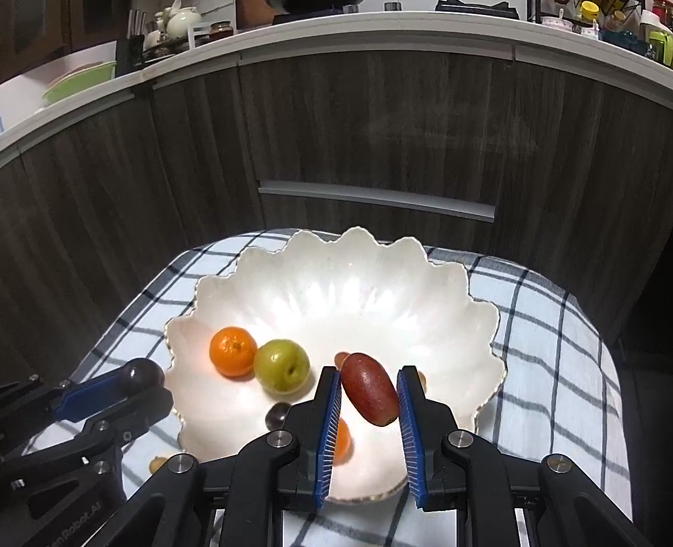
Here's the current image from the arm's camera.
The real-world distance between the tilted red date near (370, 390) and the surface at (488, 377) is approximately 144 millimetres.
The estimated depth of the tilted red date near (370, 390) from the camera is 111 millimetres.
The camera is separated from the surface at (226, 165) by 841 millimetres.
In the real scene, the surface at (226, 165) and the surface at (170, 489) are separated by 896 millimetres, point to point.
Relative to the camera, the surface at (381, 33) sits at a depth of 496 millimetres.
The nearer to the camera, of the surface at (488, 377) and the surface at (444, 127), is the surface at (488, 377).
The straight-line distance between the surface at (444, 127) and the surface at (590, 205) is 340 millimetres.
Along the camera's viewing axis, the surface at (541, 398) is 235 millimetres out.
